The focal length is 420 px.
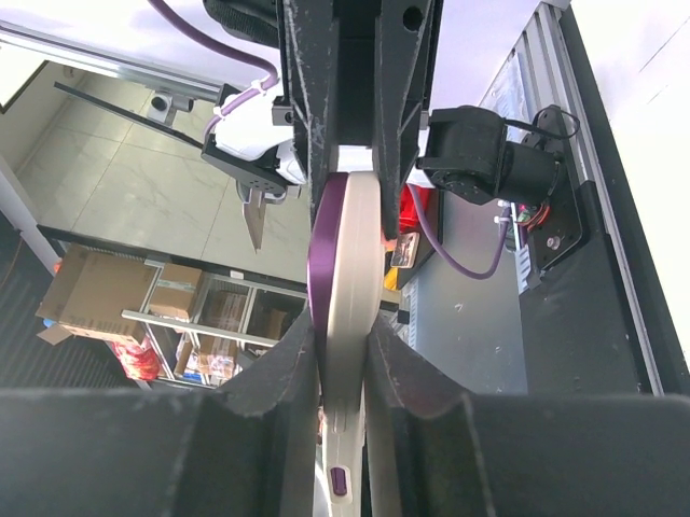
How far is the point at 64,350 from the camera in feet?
10.85

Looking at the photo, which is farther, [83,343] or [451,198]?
[83,343]

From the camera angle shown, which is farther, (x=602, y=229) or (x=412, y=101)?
(x=602, y=229)

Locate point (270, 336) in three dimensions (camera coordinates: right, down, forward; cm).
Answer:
(-52.7, 50.5, 291.8)

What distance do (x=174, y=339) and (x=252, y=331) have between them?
2.183ft

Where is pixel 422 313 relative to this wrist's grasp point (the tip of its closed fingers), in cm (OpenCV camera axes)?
(14.3, 7.6, 63.5)

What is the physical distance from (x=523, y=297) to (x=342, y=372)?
40.8 centimetres

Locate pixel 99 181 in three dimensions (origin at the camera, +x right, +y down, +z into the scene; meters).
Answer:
(-1.726, -0.578, 2.923)

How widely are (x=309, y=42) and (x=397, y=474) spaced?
0.475ft

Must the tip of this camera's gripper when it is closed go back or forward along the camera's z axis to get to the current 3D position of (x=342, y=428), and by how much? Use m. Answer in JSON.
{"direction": "back", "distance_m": 0.034}

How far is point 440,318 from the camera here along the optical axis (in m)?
0.69

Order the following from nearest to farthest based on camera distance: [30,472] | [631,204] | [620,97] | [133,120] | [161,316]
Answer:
[30,472] → [631,204] → [620,97] → [133,120] → [161,316]

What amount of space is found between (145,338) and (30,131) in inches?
65.20

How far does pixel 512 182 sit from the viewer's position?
17.18 inches

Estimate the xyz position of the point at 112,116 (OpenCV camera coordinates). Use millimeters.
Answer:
(-1774, -1118, 3168)

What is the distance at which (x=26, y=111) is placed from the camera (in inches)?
111.77

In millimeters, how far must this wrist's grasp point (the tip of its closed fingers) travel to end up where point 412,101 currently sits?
100

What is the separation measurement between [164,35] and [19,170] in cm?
291.0

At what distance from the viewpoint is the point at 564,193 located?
42.6cm

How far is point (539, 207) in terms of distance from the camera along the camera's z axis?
1.504ft

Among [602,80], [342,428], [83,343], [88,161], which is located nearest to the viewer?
[342,428]

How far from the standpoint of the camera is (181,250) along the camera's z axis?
109.87 inches

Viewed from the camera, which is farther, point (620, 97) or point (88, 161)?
point (88, 161)

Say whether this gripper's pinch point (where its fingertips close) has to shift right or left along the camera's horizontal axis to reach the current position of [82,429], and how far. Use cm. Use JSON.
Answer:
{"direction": "left", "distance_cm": 1.9}

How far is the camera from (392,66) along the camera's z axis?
149mm

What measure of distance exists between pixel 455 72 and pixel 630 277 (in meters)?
0.50

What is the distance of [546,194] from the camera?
445 mm
